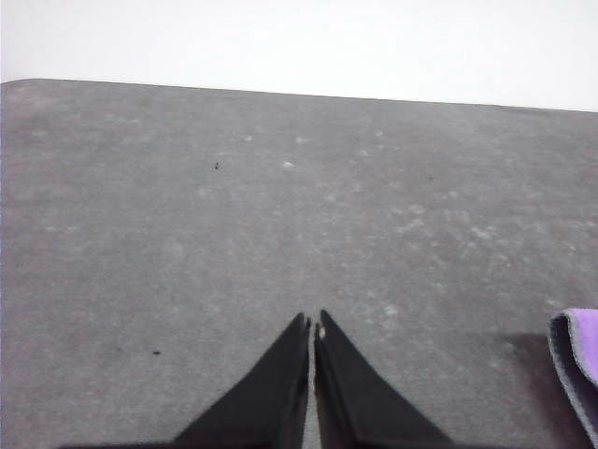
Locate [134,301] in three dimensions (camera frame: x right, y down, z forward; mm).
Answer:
(-118, 52, 284)

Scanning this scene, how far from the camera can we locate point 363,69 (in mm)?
691

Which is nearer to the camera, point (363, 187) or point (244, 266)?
point (244, 266)

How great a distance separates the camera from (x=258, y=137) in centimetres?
54.3

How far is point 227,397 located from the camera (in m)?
0.08

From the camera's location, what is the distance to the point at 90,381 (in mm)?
232

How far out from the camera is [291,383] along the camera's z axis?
0.283ft

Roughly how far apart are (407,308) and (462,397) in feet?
0.23

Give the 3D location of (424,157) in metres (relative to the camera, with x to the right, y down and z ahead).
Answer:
(0.141, -0.082, 0.528)

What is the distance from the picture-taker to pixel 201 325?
271 millimetres

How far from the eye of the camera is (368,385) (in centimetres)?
8.6

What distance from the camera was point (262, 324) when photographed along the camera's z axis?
27.6 cm

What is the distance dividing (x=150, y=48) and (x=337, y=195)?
1.393 feet

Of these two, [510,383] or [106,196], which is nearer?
[510,383]

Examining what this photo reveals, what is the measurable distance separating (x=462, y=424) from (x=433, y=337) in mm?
61

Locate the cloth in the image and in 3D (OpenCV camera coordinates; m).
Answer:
[579,360], at (0.143, 0.073, 0.227)

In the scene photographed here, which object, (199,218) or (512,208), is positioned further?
(512,208)

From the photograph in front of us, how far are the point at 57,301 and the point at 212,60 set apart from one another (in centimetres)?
49.5
